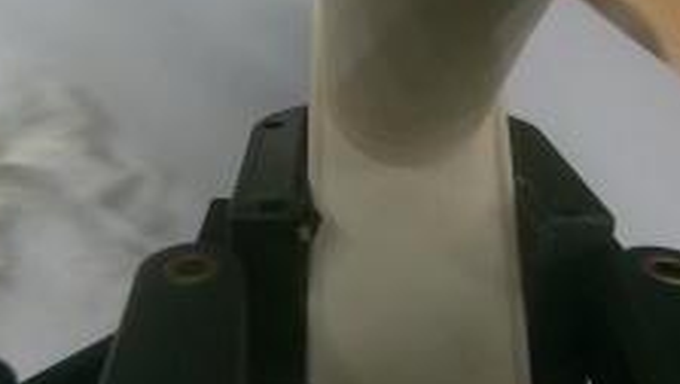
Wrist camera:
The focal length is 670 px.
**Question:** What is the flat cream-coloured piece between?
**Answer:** The flat cream-coloured piece is between the two black jaws of the gripper.

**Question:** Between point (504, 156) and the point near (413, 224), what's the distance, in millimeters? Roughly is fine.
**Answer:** 16 mm

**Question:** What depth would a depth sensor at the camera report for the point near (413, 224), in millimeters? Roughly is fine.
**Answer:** 86 mm

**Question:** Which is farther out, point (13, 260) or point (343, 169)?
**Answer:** point (13, 260)

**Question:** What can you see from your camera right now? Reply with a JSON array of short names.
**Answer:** ["black gripper jaws", "flat cream-coloured piece", "rounded cream-coloured object", "crumpled whitish material", "pale surface", "tan object at the top right corner"]

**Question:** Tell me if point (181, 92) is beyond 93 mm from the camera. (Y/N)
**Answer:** Y

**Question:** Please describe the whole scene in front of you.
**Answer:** My dark gripper jaws are on either side of a flat, cream-coloured piece, with a rounded object of a similar colour at the top. Behind them is a pale grey-white surface with some blurry, crumpled whitish material on the left. A bit of something tan shows in the top right corner.

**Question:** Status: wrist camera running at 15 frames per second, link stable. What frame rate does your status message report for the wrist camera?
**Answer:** 15 frames per second

